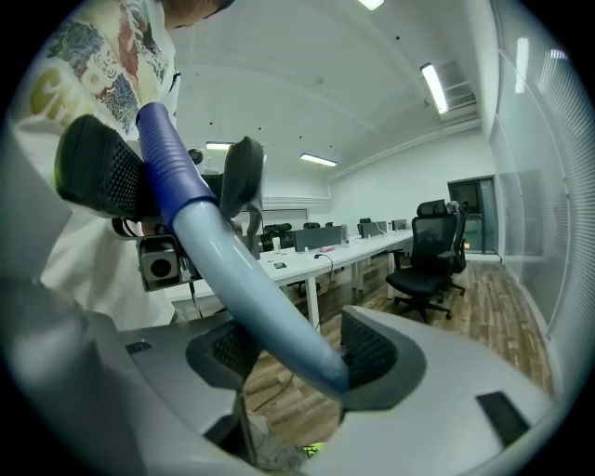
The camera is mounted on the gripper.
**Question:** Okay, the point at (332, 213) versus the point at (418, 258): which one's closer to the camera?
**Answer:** The point at (418, 258).

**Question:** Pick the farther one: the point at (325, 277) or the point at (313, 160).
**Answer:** The point at (313, 160).

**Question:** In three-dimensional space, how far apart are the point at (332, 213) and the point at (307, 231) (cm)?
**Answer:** 419 cm.

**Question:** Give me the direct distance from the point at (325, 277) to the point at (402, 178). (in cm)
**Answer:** 331 cm.

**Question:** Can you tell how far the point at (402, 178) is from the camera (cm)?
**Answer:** 314 cm.

